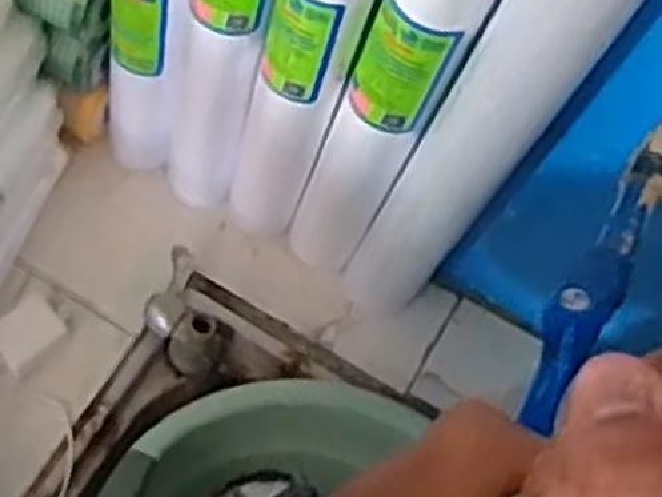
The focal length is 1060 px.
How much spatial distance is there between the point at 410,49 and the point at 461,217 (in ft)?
0.532

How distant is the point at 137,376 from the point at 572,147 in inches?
14.75

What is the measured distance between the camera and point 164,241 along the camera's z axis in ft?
2.962

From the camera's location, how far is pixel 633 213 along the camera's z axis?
2.123 feet

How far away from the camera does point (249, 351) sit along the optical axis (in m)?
0.886

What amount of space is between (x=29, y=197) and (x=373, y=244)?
0.273 metres

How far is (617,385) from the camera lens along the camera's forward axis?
26.3 centimetres

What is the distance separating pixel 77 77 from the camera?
2.701ft

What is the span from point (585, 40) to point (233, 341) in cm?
40.6

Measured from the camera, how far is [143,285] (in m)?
0.885

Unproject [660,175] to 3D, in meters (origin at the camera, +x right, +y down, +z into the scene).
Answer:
(0.188, -0.043, 0.666)

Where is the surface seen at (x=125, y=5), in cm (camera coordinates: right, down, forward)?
(-14.6, -17.2, 74.3)

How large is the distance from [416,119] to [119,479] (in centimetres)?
33.8

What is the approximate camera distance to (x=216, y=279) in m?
0.897

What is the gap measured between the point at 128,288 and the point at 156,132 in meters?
0.135

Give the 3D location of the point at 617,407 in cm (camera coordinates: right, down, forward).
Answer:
(6.4, 3.7, 26.0)

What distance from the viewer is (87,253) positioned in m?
0.891

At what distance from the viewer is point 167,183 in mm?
919
